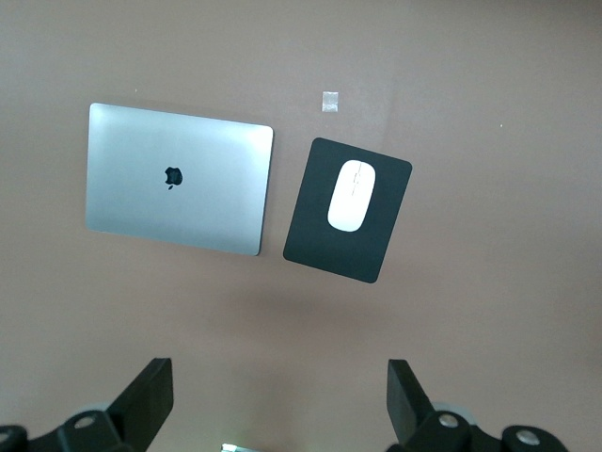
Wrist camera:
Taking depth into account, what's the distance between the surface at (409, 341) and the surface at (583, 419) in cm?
Somewhere around 32.7 cm.
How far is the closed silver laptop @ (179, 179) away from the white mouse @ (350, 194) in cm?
Best guess: 27.7 cm.
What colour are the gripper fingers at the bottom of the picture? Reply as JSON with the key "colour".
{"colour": "black"}
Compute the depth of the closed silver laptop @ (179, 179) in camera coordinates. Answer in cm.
58.7 cm from the camera.
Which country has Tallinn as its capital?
Estonia
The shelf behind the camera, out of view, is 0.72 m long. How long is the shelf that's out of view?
The shelf is 0.72 m long.
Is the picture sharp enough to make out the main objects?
Yes, the main objects are clear and easy to make out.
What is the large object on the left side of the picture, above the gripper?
A closed laptop
